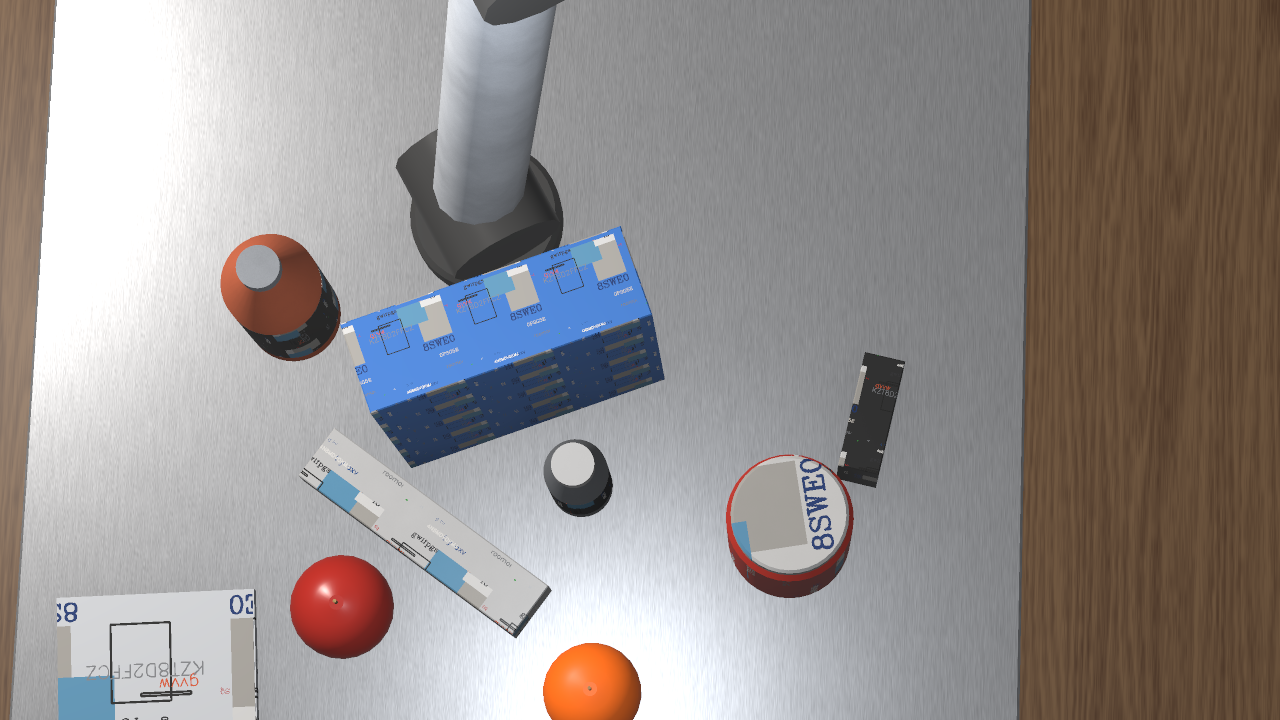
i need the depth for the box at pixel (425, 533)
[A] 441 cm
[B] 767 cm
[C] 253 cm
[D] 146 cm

C

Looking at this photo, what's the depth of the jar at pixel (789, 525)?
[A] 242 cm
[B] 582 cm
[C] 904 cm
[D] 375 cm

A

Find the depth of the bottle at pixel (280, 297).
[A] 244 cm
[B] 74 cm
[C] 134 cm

A

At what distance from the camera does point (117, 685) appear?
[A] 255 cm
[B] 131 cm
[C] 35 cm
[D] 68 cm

A

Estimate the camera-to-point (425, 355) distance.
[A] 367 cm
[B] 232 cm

B

